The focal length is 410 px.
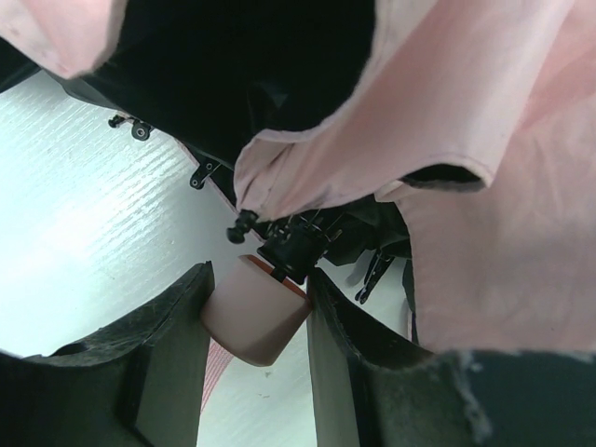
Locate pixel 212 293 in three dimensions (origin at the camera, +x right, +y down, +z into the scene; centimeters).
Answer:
(-2.6, 2.1, 12.2)

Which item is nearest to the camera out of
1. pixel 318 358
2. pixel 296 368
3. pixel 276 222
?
pixel 318 358

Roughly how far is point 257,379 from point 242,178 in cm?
11.7

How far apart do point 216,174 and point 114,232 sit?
0.051m

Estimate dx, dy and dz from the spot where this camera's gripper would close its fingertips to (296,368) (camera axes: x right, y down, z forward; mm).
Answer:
(13, 52, 46)

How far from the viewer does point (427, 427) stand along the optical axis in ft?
0.132

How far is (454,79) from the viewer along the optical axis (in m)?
0.088

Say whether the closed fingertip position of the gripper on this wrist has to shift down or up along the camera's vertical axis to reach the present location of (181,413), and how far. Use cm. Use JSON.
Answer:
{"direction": "down", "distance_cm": 2.7}

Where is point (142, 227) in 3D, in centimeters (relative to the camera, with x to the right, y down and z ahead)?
(-6.7, 0.2, 16.9)

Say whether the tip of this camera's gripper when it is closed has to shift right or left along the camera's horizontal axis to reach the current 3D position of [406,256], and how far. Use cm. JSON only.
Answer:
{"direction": "right", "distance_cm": 6.0}

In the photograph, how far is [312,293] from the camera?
0.118 meters

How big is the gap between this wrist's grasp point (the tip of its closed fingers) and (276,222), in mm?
28

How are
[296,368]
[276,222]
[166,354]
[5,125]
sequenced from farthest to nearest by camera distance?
1. [296,368]
2. [5,125]
3. [276,222]
4. [166,354]

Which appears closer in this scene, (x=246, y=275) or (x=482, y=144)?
(x=482, y=144)

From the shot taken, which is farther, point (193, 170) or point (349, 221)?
point (193, 170)

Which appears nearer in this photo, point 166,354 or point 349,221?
point 166,354

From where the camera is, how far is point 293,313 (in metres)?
0.121

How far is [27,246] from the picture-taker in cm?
16.1

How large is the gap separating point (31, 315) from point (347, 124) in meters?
0.156

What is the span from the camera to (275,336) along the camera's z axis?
0.391 ft

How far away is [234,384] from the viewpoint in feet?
0.621

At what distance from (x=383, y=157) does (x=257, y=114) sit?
0.109 ft

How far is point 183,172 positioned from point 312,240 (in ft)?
0.232

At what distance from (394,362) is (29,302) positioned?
0.536 feet

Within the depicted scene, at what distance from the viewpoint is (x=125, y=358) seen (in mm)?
63

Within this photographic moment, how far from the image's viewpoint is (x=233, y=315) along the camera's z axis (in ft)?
0.384

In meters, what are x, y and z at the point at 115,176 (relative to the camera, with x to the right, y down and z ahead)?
(-0.076, -0.020, 0.163)
